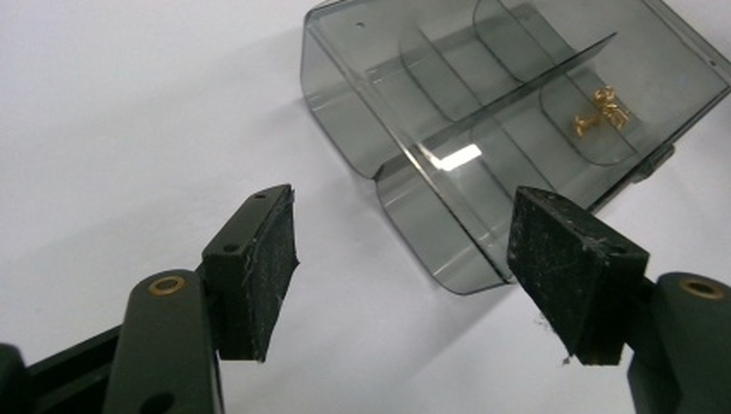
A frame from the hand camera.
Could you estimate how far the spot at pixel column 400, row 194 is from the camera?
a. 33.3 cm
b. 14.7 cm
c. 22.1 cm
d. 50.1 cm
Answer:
b.
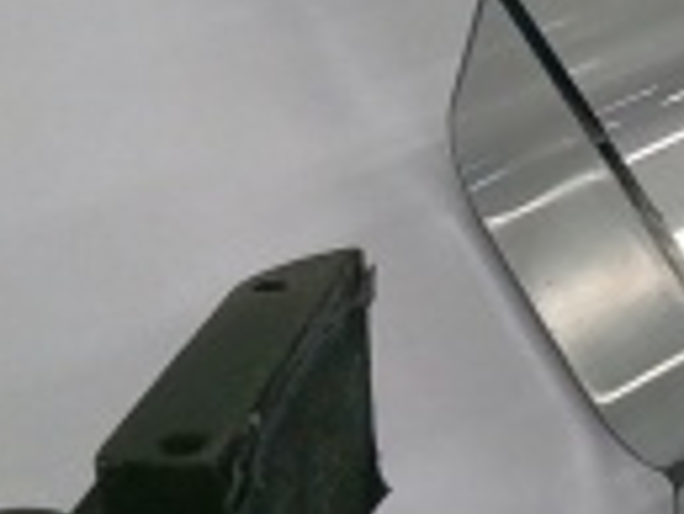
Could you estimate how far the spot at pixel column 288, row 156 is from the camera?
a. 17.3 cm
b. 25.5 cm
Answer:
a.
